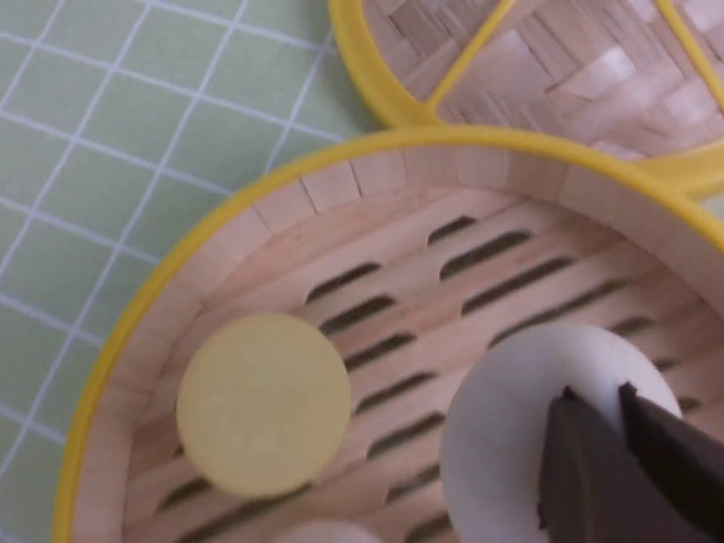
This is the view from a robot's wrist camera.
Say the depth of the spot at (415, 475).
The depth is 21.8 centimeters.
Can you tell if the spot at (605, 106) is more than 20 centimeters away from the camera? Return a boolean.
True
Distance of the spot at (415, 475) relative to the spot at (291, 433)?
It's about 4.4 centimeters.
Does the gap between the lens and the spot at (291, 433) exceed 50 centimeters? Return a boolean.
False
